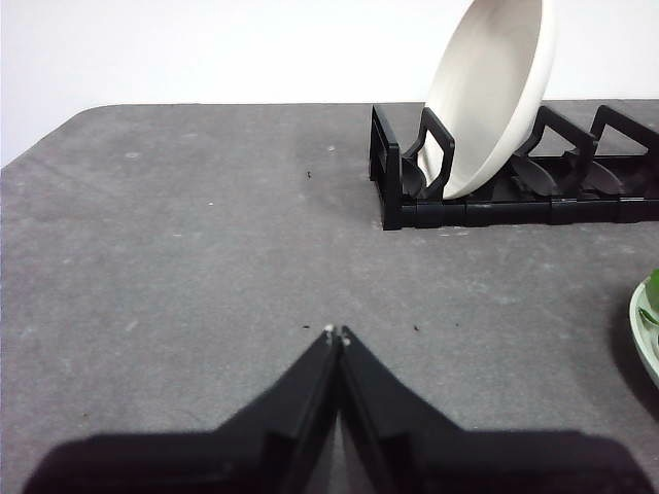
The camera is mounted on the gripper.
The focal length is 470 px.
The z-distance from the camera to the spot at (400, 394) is 9.1 cm.
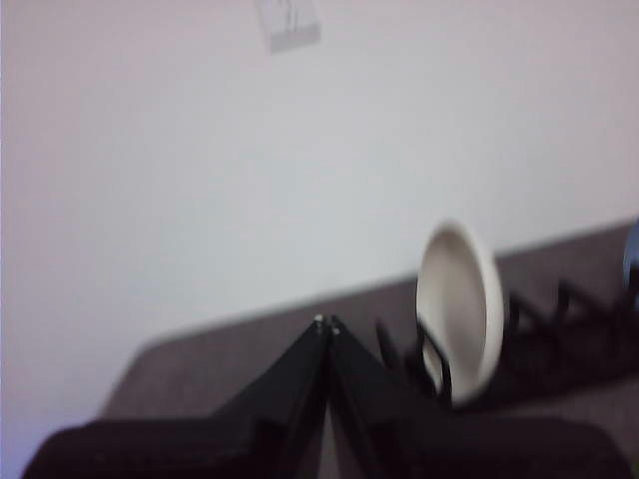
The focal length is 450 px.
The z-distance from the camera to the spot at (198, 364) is 71.4 cm.
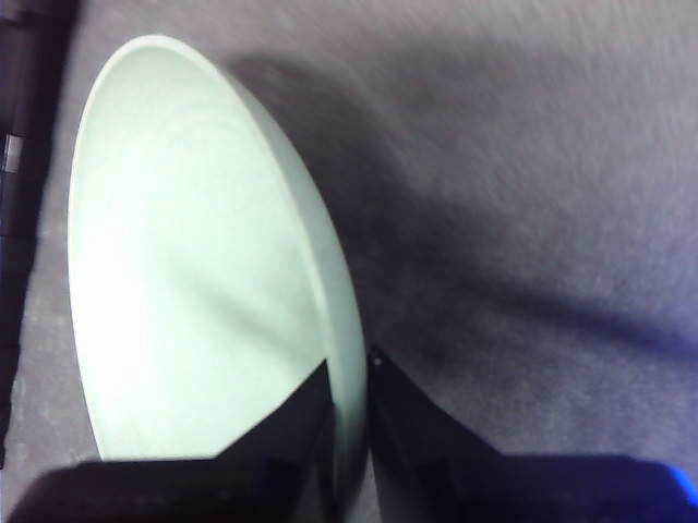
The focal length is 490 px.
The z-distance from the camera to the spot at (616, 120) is 14.6 cm.
